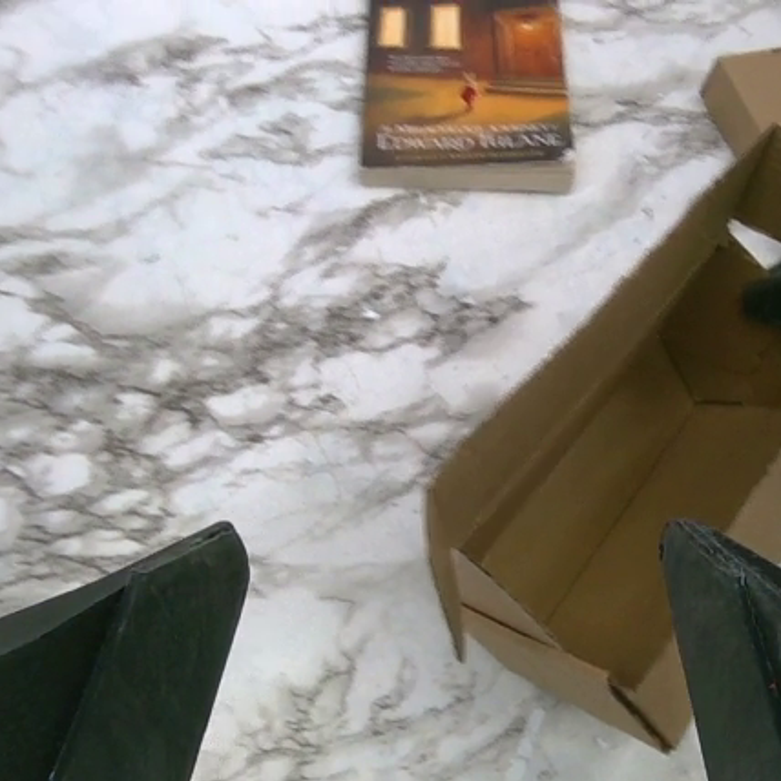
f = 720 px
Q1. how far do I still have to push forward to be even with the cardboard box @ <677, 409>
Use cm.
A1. 17.1 centimeters

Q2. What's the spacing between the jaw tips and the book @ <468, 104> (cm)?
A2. 37.1 centimeters

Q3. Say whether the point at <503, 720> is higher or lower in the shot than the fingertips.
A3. lower

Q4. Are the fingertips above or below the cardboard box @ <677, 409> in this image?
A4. below

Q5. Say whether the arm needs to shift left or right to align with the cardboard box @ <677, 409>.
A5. right

